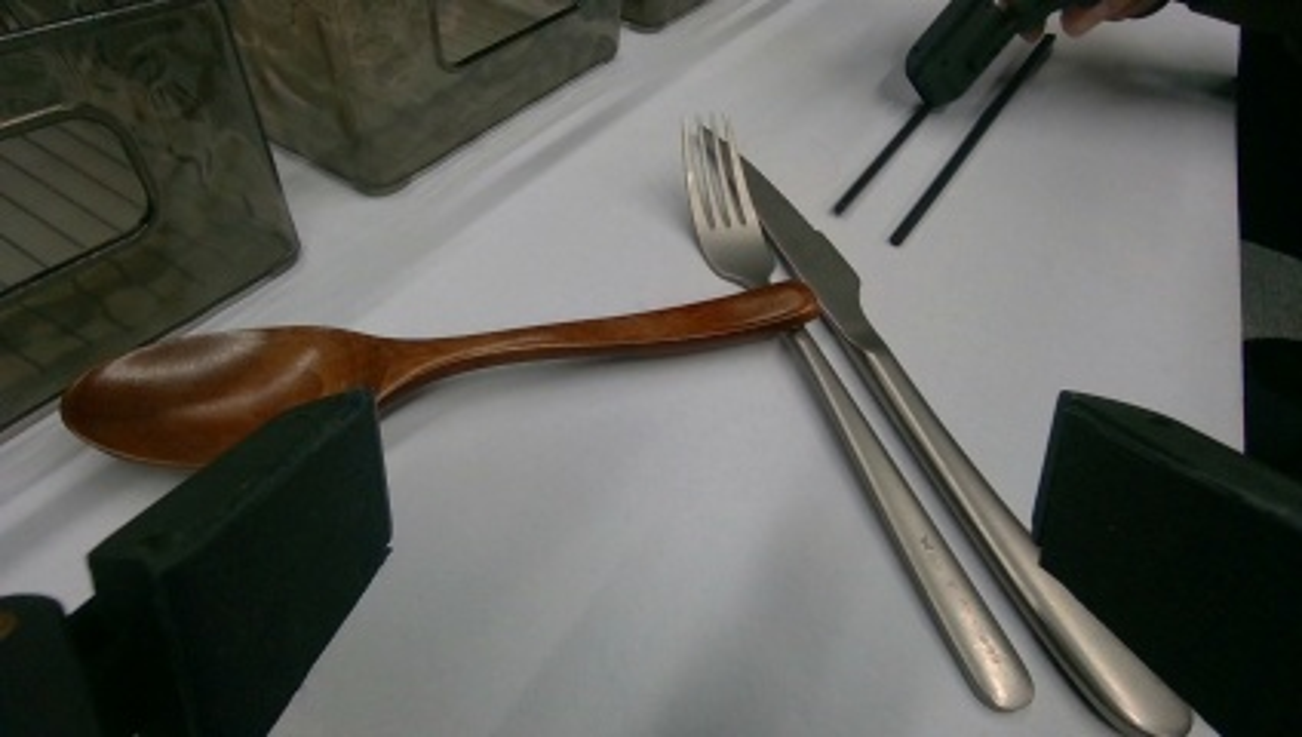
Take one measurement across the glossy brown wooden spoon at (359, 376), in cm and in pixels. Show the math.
Real span ≈ 18.3 cm
Edges: (63, 419), (816, 312)
Apparent span = √((816 - 63)² + (419 - 312)²) = 761 px
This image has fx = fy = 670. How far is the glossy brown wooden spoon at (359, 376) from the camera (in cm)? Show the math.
Depth = focal length × real span / apparent span = 670 × 18.3 / 761 = 16.1 cm
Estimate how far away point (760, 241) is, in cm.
22.3
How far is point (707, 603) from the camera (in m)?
0.146
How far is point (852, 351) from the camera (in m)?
0.195
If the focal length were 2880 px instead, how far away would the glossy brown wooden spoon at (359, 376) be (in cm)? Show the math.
Depth = focal length × real span / apparent span = 2880 × 18.3 / 761 = 69.3 cm
